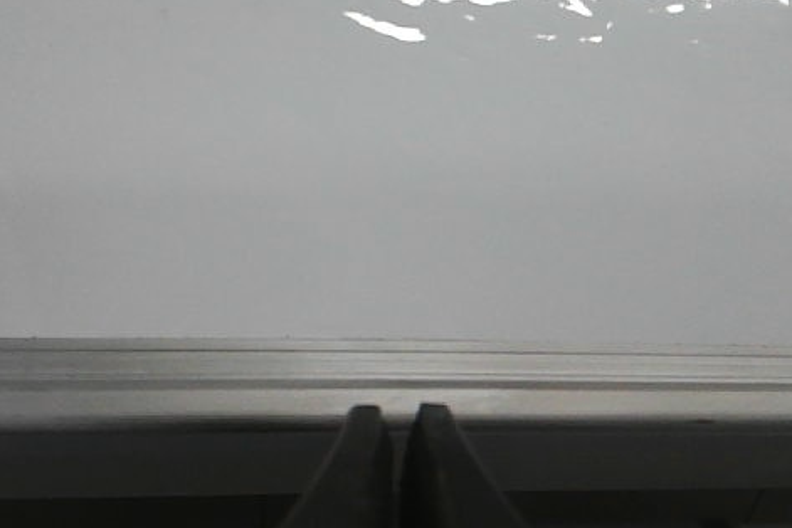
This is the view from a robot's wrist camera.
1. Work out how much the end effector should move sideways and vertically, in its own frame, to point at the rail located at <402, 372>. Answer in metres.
0.001 right, then 0.023 down
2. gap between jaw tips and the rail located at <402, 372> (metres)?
0.069
